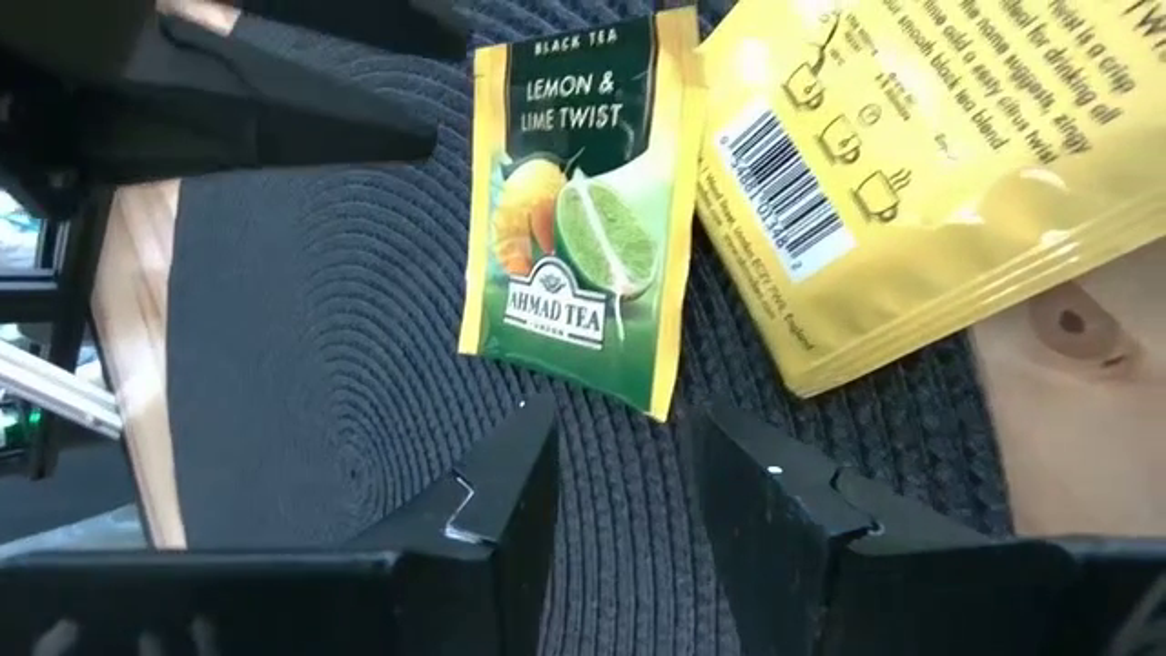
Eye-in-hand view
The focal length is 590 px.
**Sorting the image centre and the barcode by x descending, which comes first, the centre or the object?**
the object

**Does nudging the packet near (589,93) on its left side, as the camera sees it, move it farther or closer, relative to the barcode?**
closer

